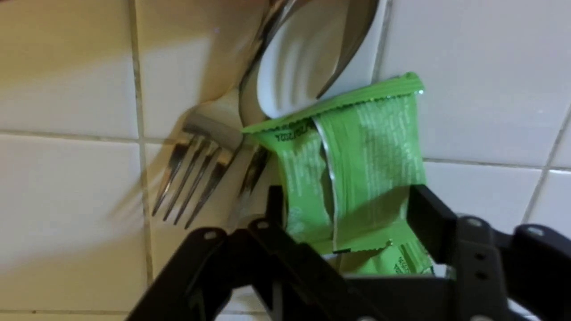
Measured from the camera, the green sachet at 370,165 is 5.8 inches away.
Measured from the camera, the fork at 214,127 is 6.0 inches away.
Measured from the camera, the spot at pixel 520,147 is 7.1 inches away.
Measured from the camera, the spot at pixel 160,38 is 5.7 inches away.
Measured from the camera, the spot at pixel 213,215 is 7.1 inches away.
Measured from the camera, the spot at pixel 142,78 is 5.9 inches away.
